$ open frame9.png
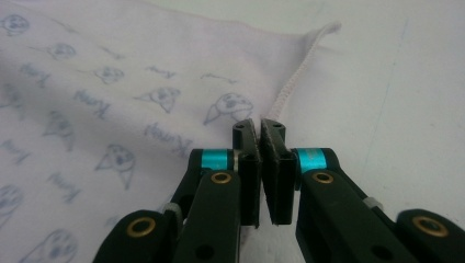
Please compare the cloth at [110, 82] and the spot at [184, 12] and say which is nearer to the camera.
cloth at [110, 82]
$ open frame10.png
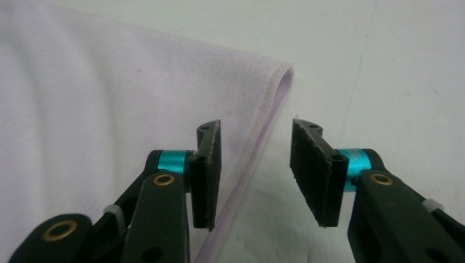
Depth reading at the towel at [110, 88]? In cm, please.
16.9
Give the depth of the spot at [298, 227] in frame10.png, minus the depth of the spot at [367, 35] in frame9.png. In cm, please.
-8.7
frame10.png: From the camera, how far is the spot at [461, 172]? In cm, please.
11.4
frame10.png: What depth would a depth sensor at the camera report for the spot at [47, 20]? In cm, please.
22.6
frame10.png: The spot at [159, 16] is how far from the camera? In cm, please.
20.7
